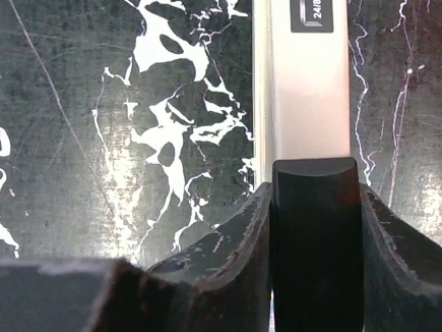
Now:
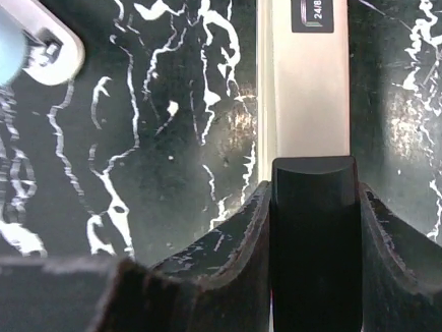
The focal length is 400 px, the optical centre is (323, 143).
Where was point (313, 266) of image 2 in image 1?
moved
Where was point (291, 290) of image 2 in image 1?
moved
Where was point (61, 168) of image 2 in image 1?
out of view
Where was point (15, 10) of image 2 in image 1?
out of view
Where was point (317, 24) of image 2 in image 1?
moved
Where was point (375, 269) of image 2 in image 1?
on the gripper
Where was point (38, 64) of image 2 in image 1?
out of view
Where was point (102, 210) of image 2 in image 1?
out of view
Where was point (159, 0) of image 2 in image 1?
out of view
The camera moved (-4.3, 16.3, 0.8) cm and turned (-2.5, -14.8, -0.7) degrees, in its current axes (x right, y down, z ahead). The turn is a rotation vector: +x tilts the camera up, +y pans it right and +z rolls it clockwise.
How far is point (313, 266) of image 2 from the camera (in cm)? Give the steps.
Match in image 1: it moved, so can't triangulate
Depth by eye ≈ 12.0 cm
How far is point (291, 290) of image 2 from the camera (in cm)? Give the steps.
Match in image 1: it moved, so can't triangulate
Depth by eye ≈ 12.0 cm
